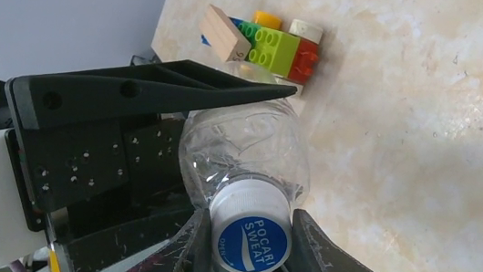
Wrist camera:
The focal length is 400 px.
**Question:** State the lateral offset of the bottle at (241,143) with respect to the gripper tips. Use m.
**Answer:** Left by 0.006 m

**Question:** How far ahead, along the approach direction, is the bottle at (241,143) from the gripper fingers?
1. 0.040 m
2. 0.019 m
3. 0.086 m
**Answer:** 1

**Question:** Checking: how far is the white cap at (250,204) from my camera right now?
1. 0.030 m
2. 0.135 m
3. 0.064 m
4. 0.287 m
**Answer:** 2

